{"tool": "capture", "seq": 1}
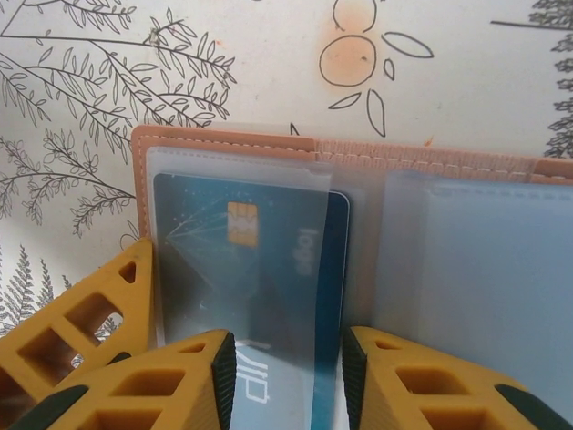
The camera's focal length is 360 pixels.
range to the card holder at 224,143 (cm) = 10
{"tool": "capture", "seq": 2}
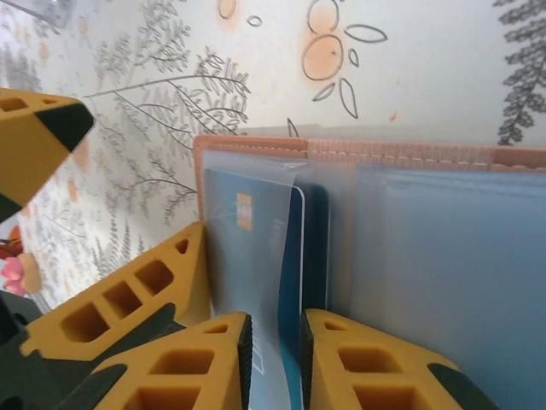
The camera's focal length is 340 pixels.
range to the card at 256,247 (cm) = 10
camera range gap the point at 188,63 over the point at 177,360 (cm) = 6
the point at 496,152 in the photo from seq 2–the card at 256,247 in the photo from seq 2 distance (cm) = 7
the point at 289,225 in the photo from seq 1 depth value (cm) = 9
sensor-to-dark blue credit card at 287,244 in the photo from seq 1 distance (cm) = 9
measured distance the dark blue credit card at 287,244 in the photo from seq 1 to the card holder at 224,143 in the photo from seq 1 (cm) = 3
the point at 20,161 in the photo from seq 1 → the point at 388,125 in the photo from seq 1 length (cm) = 14
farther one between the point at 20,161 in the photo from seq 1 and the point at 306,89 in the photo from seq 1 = point at 20,161 in the photo from seq 1
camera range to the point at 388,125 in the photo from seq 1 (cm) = 8
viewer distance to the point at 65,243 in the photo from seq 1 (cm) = 14
